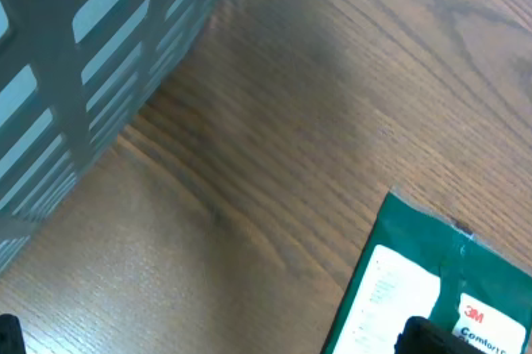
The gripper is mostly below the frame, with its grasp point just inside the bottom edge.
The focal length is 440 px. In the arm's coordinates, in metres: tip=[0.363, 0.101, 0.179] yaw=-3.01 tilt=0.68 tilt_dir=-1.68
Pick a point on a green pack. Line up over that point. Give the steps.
Green pack: at (430, 274)
Going straight down, the gripper lands at: (146, 297)
Error right in the picture ≈ 0.195 m
Error up in the picture ≈ 0.017 m
Picture right, in the arm's axes = (cos(yaw), sin(yaw)) = (cos(-3.01), sin(-3.01)) = (-0.991, -0.131)
Picture up, in the arm's axes = (-sin(yaw), cos(yaw)) = (0.131, -0.991)
Move = error right × picture right + error up × picture up = 0.195 × (-0.991, -0.131) + 0.017 × (0.131, -0.991) = (-0.191, -0.042) m
Goal = tip + move = (0.363, 0.101) + (-0.191, -0.042) = (0.172, 0.059) m
Length of the move = √((-0.191)² + (-0.042)²) = 0.196 m
Lined up to begin with (within 0.02 m)? 0.196 ≥ 0.02, so no
